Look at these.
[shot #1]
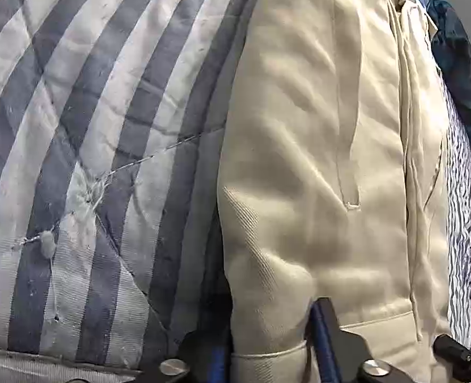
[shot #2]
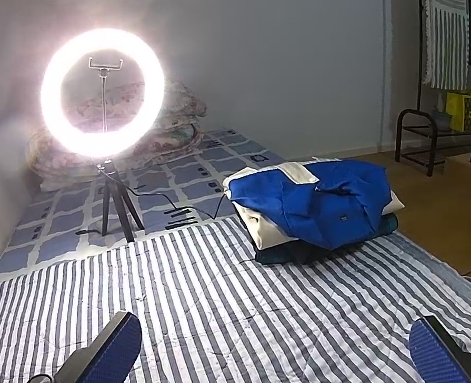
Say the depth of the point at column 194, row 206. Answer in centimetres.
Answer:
The z-distance from the camera to the point at column 194, row 206 is 92.5 centimetres.
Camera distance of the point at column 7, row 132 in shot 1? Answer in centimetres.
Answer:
The distance between the lens and the point at column 7, row 132 in shot 1 is 7.8 centimetres.
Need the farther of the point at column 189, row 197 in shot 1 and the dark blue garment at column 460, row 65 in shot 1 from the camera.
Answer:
Between the point at column 189, row 197 in shot 1 and the dark blue garment at column 460, row 65 in shot 1, the one lying at greater depth is the dark blue garment at column 460, row 65 in shot 1.
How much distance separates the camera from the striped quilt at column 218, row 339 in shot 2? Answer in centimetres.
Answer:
The camera sees the striped quilt at column 218, row 339 in shot 2 at a depth of 44.8 centimetres.
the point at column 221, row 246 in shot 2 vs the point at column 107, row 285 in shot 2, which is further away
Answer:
Ranking the point at column 221, row 246 in shot 2 and the point at column 107, row 285 in shot 2 by depth, the farther comes out as the point at column 221, row 246 in shot 2.
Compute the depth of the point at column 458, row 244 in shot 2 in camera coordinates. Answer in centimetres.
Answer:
The z-distance from the camera to the point at column 458, row 244 in shot 2 is 119.8 centimetres.
